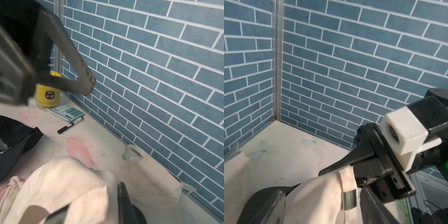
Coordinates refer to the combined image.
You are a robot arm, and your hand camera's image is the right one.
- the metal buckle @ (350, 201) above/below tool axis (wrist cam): Down: 4.3cm
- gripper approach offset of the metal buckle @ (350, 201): 1.9cm
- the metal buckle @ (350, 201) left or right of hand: Right
